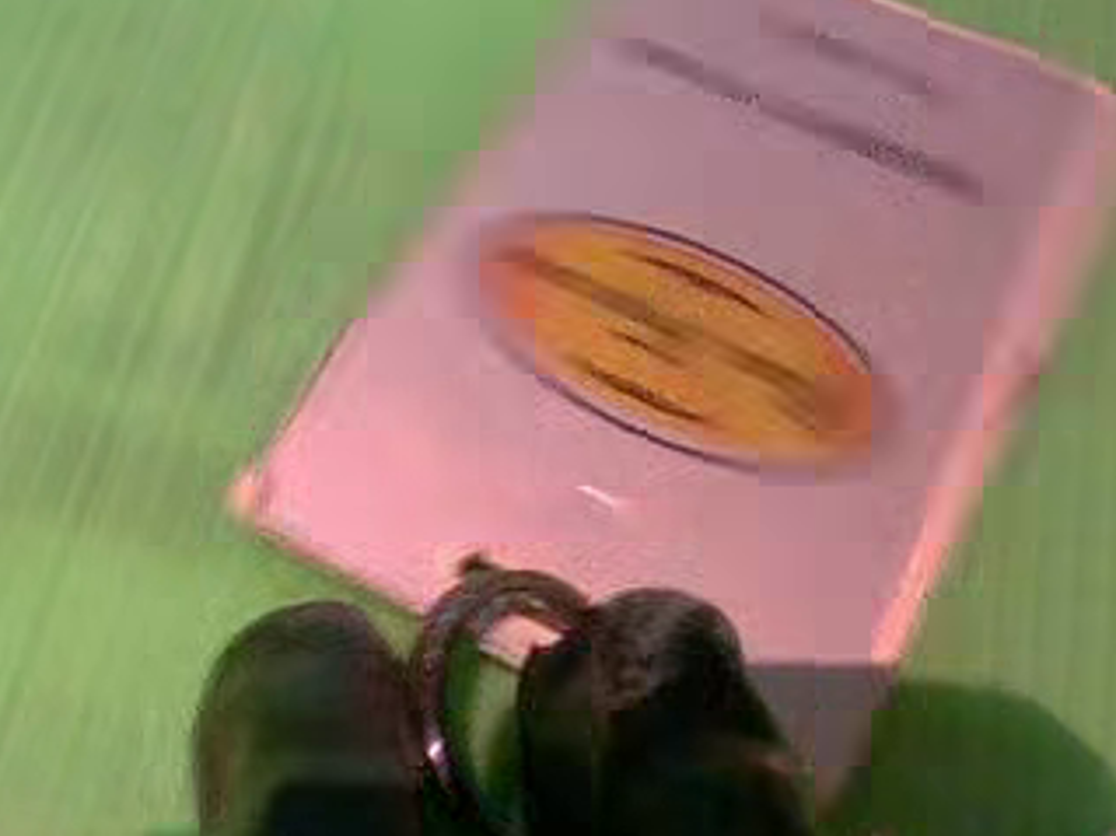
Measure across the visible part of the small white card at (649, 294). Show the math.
Physical span: about 6.3 cm
Opposite edges: (455, 200), (993, 461)
Apparent span = sqrt((993 - 455)^2 + (461 - 200)^2) = 598 px
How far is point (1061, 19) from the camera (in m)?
0.151
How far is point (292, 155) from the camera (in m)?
0.140
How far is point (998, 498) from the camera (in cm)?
14.3
